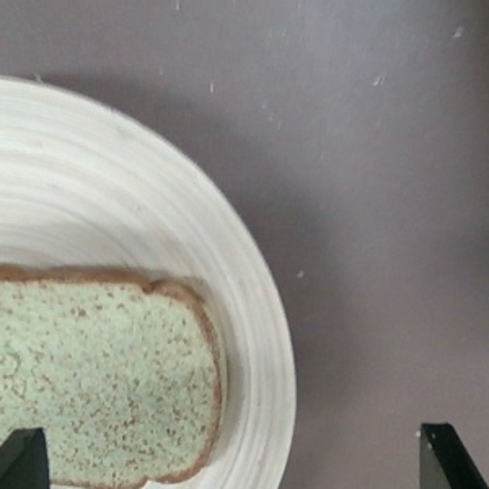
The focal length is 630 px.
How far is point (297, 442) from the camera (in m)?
0.344
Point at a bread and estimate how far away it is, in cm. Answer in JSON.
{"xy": [103, 359], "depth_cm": 30.7}
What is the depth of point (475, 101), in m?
0.319
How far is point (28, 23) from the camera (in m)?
0.313
